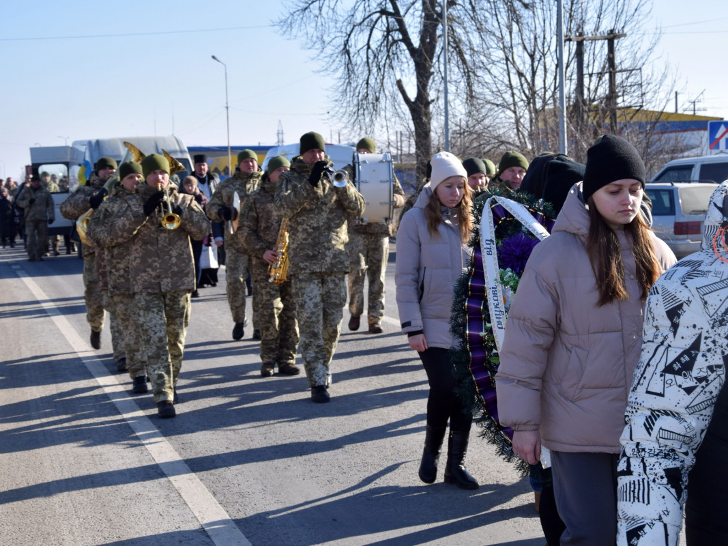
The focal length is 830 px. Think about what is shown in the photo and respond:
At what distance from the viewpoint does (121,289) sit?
7501 millimetres

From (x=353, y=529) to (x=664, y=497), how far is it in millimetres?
2661

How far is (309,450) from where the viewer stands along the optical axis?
584 cm

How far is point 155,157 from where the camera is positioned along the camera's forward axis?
22.6 feet

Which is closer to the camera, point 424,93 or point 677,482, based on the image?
point 677,482

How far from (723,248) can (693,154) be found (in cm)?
3396

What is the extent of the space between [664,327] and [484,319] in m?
1.73

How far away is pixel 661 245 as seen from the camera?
306 centimetres

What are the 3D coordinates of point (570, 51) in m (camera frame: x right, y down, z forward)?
(5.66, -6.09, 22.78)

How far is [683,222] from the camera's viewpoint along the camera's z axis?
1362cm

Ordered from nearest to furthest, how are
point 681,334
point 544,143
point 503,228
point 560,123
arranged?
point 681,334, point 503,228, point 560,123, point 544,143

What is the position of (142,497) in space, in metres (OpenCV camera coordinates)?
(-1.34, 1.36, 5.02)

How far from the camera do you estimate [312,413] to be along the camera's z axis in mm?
6770

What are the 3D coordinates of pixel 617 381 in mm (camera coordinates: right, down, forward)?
(855, 367, 2798)

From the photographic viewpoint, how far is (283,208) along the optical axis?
23.5 ft

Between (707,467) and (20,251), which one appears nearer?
(707,467)

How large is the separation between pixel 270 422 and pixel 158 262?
63.8 inches

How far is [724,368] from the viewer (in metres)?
2.03

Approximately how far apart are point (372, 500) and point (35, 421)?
3.44 meters

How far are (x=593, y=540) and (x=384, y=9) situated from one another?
27.8 m

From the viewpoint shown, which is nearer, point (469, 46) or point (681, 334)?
point (681, 334)

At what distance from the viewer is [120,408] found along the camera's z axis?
7204mm

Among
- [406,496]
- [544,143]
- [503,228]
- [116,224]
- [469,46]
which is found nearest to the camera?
[503,228]
